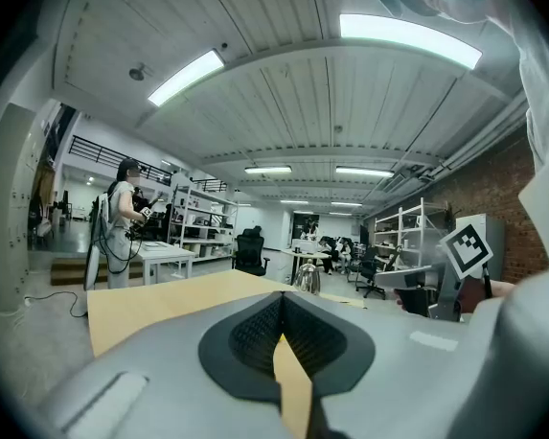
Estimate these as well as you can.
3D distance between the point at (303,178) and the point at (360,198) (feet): 7.3
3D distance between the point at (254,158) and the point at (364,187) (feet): 10.5
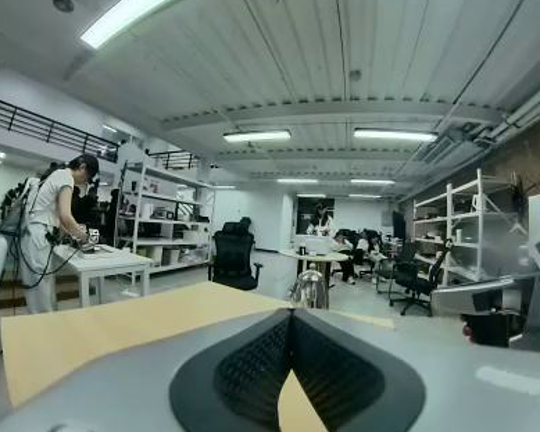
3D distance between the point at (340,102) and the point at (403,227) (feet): 10.7
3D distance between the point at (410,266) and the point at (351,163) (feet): 9.3
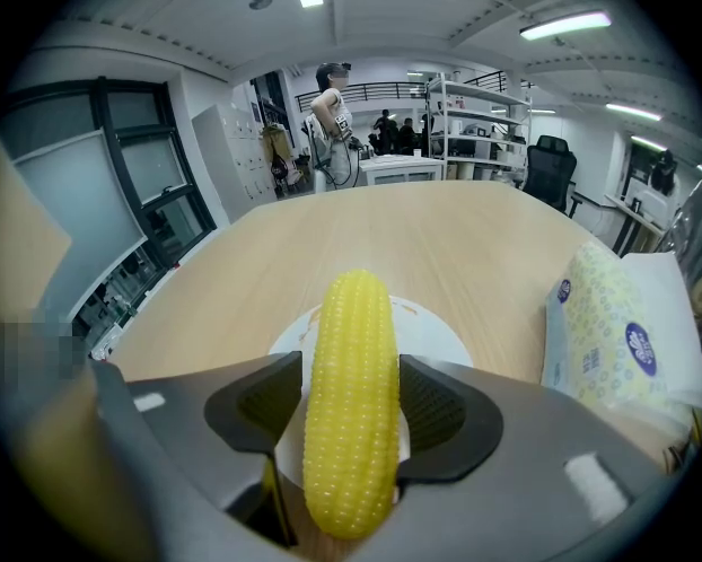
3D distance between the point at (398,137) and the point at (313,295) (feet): 13.6
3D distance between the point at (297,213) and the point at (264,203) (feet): 7.3
